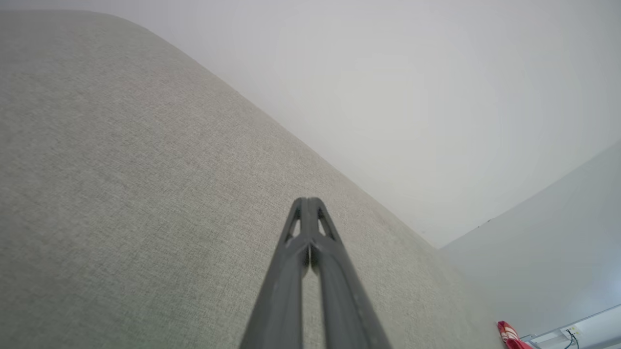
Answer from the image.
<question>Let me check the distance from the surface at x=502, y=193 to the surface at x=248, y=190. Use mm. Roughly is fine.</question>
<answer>770 mm</answer>
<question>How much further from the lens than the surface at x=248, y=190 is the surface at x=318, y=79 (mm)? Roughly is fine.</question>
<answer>297 mm</answer>
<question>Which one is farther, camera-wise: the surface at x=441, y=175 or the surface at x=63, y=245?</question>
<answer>the surface at x=441, y=175</answer>
